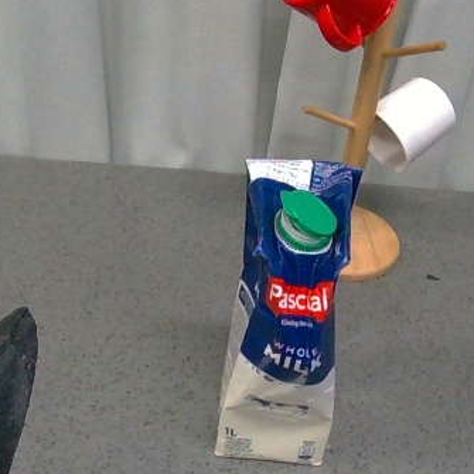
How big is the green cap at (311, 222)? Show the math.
Actual size ≈ 3.0 cm
Edge pixels: (278, 217), (337, 226)
Apparent size = √((337 − 278)² + (226 − 217)²) = 60 px
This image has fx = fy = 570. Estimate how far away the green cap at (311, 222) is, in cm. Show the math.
Distance from the camera = focal length × actual size / apparent size = 570 × 3.0 / 60 = 28.5 cm
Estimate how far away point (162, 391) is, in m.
0.431
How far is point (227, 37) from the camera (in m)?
0.627
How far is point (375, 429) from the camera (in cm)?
41.5
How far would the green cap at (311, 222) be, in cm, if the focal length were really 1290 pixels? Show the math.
Distance from the camera = focal length × actual size / apparent size = 1290 × 3.0 / 60 = 64.5 cm
